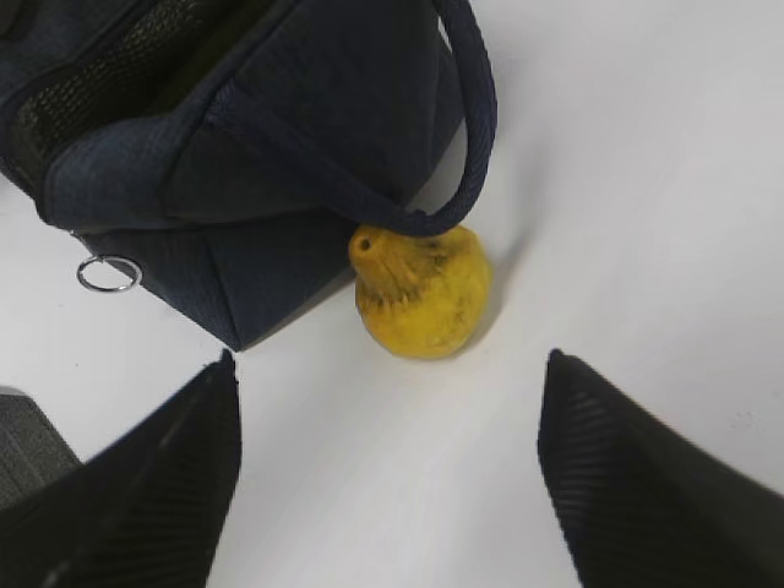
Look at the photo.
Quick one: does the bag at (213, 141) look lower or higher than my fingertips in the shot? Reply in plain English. In the shot, the bag at (213, 141) appears higher than the fingertips.
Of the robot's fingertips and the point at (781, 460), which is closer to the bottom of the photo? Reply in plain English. The point at (781, 460) is closer to the bottom edge than the robot's fingertips.
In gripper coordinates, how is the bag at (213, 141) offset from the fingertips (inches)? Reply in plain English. About 2 inches left, 1 inch up and 4 inches forward.
